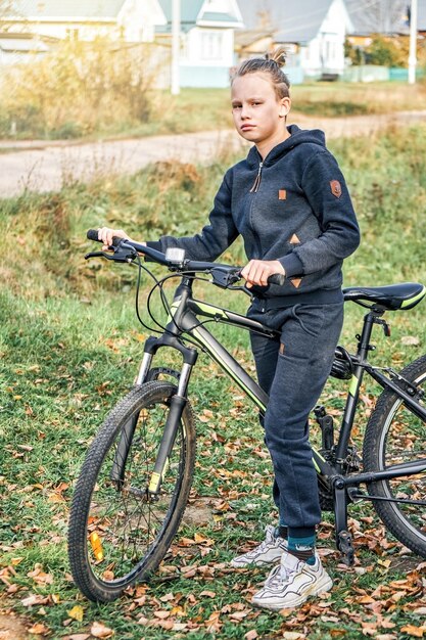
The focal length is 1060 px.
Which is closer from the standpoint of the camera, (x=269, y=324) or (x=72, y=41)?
(x=269, y=324)

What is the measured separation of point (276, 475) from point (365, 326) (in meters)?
0.72

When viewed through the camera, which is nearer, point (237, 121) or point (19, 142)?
point (237, 121)

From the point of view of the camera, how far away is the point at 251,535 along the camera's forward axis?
4758 mm

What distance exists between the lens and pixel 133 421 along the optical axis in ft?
12.7

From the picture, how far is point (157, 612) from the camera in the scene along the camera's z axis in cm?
397

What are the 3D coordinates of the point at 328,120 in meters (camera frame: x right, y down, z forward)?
(1.73, -2.98, 15.88)

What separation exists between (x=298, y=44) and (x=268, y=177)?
14333 millimetres

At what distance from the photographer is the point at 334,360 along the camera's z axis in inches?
167

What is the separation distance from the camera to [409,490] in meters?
5.08

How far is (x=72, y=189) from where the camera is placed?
1042 centimetres

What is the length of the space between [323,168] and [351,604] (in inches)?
65.0

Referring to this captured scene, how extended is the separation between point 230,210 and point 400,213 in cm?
795

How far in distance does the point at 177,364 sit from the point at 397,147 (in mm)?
8402

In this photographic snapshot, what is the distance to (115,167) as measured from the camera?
11227 millimetres

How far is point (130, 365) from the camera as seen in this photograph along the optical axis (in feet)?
23.3

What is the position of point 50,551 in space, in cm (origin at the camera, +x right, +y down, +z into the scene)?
(-68, 97, 445)

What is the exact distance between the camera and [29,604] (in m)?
4.05

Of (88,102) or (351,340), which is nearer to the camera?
(351,340)

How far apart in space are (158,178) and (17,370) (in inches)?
203

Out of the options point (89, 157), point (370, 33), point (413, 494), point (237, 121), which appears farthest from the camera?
point (370, 33)

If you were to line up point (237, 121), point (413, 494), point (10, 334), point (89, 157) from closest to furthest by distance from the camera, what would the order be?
point (237, 121) → point (413, 494) → point (10, 334) → point (89, 157)

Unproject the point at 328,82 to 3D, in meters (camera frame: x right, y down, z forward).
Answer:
(1.91, -3.94, 17.61)
